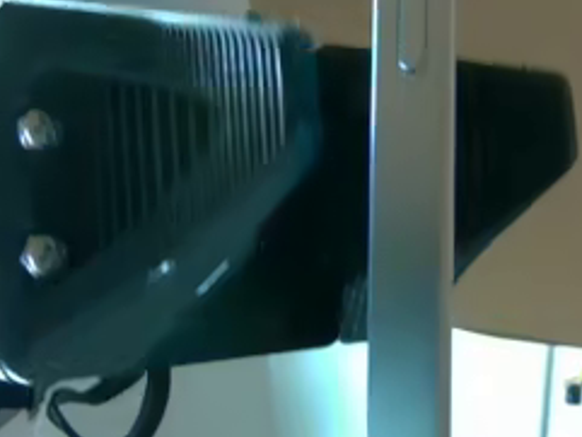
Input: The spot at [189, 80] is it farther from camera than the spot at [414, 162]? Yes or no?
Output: yes
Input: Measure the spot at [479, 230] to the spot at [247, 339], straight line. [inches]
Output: 2.4 inches
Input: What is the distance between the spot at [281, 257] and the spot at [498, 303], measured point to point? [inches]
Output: 26.5 inches
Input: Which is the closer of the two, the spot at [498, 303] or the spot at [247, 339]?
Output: the spot at [247, 339]
